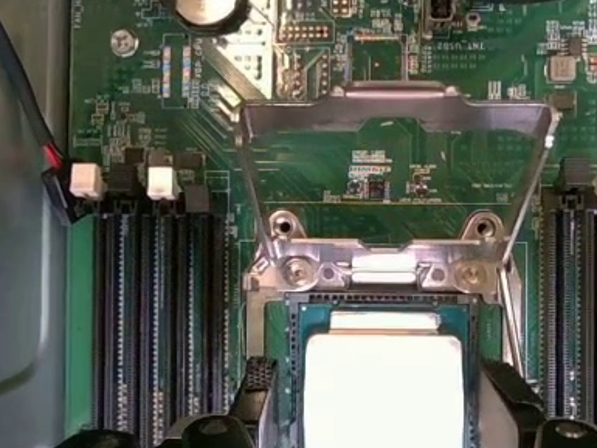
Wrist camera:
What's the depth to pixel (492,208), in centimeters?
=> 17
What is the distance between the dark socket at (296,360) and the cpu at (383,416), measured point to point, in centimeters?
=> 3
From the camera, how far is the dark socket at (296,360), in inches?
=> 7
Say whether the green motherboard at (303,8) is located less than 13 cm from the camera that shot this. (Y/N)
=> N
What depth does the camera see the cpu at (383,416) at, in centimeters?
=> 16
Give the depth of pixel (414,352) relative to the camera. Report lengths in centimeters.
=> 16
